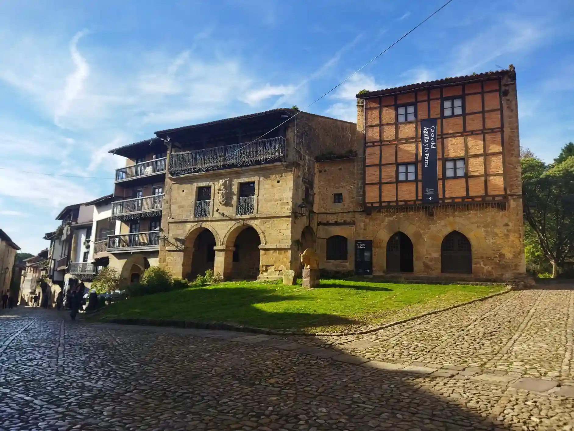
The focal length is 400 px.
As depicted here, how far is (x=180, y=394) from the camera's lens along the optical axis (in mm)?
5184

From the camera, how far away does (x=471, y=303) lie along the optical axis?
1392 centimetres

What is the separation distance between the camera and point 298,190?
2223 cm

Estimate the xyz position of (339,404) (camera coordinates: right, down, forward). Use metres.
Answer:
(0.62, 2.22, 4.73)

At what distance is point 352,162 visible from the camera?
24.0 metres

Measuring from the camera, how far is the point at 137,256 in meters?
27.2

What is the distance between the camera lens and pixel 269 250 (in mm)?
21719

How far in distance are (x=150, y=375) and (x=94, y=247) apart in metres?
29.9

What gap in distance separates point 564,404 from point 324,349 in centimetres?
415

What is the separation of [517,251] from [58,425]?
2060 cm

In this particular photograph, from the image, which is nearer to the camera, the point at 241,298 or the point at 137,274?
the point at 241,298

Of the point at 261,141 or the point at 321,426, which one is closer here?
the point at 321,426

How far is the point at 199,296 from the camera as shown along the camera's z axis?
58.5 feet

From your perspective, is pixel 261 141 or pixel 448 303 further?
pixel 261 141

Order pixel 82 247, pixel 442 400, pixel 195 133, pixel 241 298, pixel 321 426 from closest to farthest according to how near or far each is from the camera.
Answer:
pixel 321 426 → pixel 442 400 → pixel 241 298 → pixel 195 133 → pixel 82 247

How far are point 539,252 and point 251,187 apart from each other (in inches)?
929

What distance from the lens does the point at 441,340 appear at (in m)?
8.29

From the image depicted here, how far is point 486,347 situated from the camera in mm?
7648

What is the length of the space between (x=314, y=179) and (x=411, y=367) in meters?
18.9

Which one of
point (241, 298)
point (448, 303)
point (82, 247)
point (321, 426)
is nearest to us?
point (321, 426)

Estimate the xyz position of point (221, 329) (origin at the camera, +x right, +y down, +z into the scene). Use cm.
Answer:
(-184, 316, 1116)

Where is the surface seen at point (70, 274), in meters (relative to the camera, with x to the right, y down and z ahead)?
(-18.64, 5.12, 34.59)

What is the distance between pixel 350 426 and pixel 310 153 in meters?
21.1
